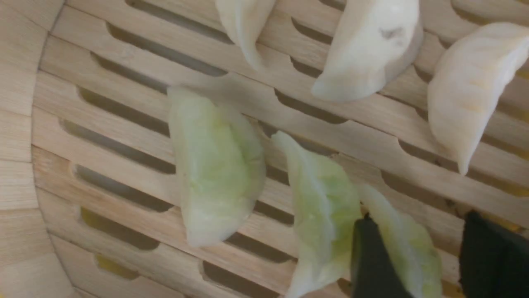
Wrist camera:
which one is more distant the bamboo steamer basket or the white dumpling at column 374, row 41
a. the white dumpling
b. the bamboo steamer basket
b. the bamboo steamer basket
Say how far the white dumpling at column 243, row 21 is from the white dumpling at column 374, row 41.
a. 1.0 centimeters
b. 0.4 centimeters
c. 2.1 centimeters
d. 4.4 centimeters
d. 4.4 centimeters
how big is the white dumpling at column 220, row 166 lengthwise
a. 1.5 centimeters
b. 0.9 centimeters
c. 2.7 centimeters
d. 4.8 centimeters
d. 4.8 centimeters
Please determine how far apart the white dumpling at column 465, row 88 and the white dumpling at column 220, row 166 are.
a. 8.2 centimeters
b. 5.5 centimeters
a. 8.2 centimeters
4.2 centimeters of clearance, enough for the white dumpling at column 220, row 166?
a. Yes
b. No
a. Yes
